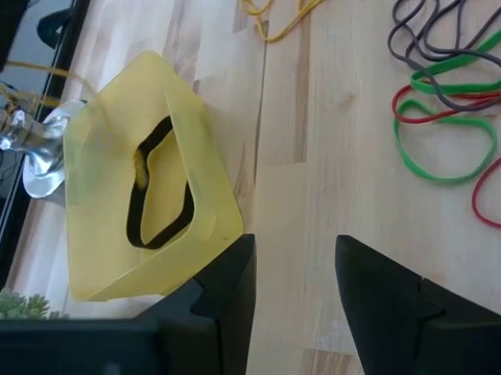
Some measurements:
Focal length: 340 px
Prompt: Before grasping the shallow yellow plastic bin seen at column 136, row 99, what lateral and vertical alignment move is needed? Answer in a sentence.
Response: Move 5.4 inches left and 1.1 inches up.

Prompt: Distance the end effector must still advance to come level with the shallow yellow plastic bin seen at column 136, row 99? Answer in a sentence.
Response: The shallow yellow plastic bin seen at column 136, row 99 is 9.4 inches ahead.

